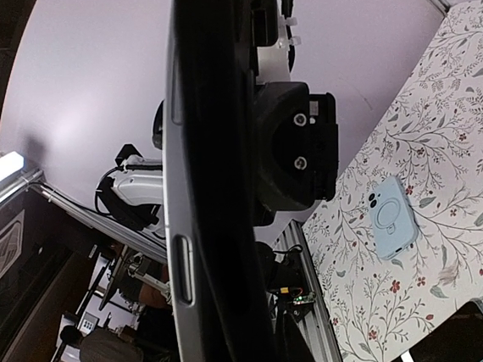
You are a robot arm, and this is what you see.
**How far must I translate sideways so my jaws align with the pale blue rubbery phone case at (392, 216)? (Unit: m)**
right: 0.220

**How far ahead along the tool axis is the pale blue rubbery phone case at (392, 216) from the TCP? (Unit: m) Digits only.**
0.301

